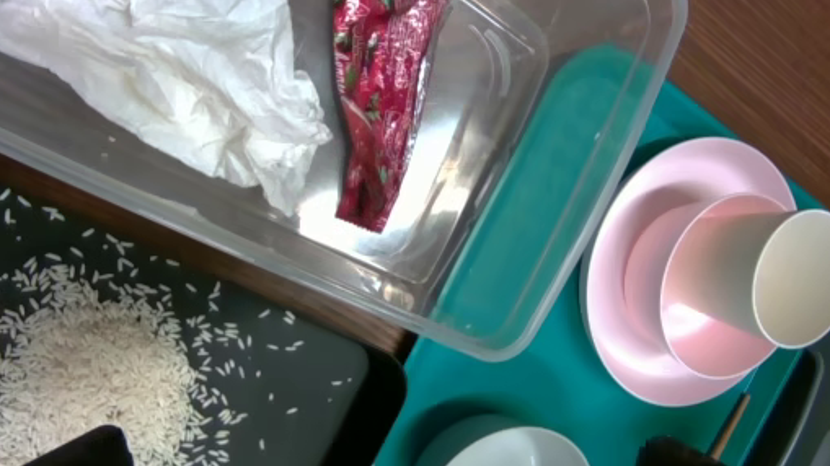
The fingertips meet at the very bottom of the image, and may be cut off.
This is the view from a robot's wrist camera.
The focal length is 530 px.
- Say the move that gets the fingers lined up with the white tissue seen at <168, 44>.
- 3.8 in to the left and 2.3 in up.
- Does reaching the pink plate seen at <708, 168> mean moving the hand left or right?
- Right.
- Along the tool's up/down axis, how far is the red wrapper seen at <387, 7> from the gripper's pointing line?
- 2.9 in up.
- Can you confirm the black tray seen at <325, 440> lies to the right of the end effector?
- Nope.
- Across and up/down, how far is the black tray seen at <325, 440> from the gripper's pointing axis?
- 1.5 in to the left and 6.5 in down.
